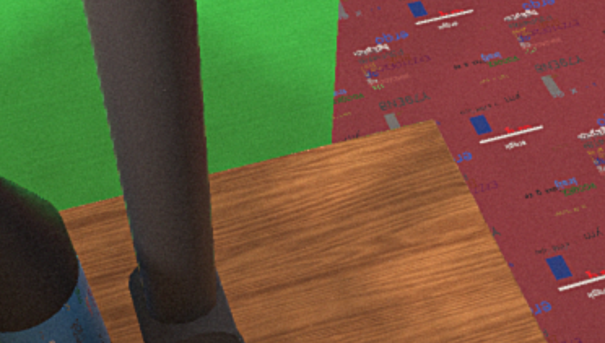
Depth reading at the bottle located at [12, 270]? 471 millimeters
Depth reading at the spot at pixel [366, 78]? 1910 millimeters
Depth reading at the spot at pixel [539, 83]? 1903 millimeters
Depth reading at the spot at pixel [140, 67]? 355 millimeters
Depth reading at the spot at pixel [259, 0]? 1010 millimeters
